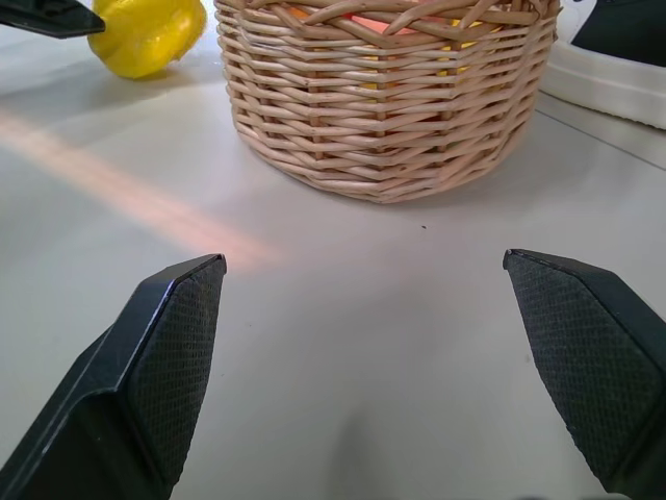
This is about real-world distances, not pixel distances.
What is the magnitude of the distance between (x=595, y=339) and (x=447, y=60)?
0.465 feet

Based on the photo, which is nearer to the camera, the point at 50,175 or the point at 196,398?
the point at 196,398

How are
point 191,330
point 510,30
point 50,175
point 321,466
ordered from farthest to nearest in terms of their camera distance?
point 50,175
point 510,30
point 321,466
point 191,330

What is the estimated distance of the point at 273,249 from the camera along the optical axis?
0.667 feet

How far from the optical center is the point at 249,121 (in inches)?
9.44

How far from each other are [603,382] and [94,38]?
1.206 feet

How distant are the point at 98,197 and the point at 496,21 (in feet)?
0.72

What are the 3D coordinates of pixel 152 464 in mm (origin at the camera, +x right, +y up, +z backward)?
(-27, -33, -63)

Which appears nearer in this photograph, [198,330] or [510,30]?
[198,330]

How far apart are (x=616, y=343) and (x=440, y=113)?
15.0 centimetres

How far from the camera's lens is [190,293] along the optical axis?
0.08 m

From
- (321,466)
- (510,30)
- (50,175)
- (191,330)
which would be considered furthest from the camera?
(50,175)

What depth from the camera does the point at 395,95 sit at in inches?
7.18

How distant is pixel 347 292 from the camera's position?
18.2 cm

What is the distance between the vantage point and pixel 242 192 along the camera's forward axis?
23.6 centimetres

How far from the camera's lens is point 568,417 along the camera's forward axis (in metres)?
0.08

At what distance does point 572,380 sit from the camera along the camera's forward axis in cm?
7.5

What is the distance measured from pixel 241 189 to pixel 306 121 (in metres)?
0.06

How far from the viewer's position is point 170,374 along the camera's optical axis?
6.7 centimetres

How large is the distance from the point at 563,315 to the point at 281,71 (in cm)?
16.8

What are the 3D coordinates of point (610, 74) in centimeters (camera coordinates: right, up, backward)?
(18.9, 11.6, -27.0)

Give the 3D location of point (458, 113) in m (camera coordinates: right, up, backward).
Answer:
(0.062, 0.064, -0.193)

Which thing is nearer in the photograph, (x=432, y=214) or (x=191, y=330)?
(x=191, y=330)
